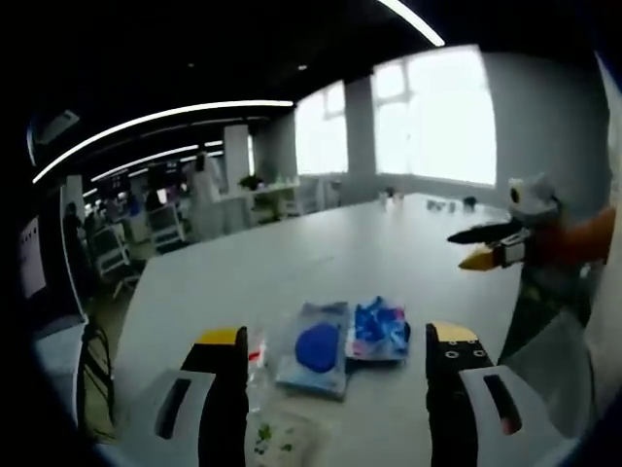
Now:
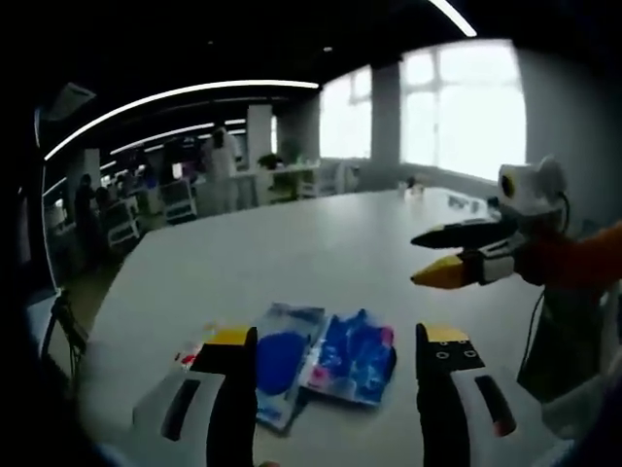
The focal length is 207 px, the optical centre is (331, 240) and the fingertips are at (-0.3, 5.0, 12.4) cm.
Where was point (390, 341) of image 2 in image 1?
[402, 318]
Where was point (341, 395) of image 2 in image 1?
[379, 357]
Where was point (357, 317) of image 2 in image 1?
[375, 303]
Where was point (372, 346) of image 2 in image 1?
[391, 322]
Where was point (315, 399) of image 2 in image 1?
[358, 367]
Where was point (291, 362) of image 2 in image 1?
[331, 345]
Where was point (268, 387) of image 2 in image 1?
[317, 367]
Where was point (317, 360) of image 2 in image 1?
[354, 337]
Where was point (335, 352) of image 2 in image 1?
[365, 329]
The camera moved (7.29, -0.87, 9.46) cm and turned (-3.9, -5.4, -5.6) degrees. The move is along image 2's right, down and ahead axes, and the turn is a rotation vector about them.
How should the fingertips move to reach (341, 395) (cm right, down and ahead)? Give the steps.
Same point in image 1: (379, 357)
Lens distortion: too large to triangulate
Depth by eye ≈ 18.9 cm
Right of the camera ≈ 1.2 cm
Down from the camera ≈ 17.8 cm
From the fingertips = (right, down, depth) - fingertips = (1.2, 17.8, 18.9) - (-0.3, 5.0, 12.4) = (1.5, 12.8, 6.5) cm
Between the fingers? no
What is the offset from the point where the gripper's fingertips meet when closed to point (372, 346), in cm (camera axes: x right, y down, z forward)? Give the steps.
Same point in image 1: (391, 322)
Lens distortion: noticeable, but triangulation still works here
Corrected for the turn = (391, 322) rotated by (3.9, 5.4, 5.6) degrees = (403, 315)
Parallax in x = 403 - 372 = 31 px
Pixels from centre = 403 - 331 = 72 px
Depth = (focal length · move right - pixels from centre · move ahead) / parallax = (207 · 7.29 - 72 · 9.46) / 31 = (1509.03 - 681.12) / 31 = 827.91 / 31 = 26.7 cm
Right of the camera ≈ 6.0 cm
Down from the camera ≈ 15.4 cm
From the fingertips = (right, down, depth) - fingertips = (6.0, 15.4, 26.7) - (-0.3, 5.0, 12.4) = (6.3, 10.4, 14.3) cm
Between the fingers? no
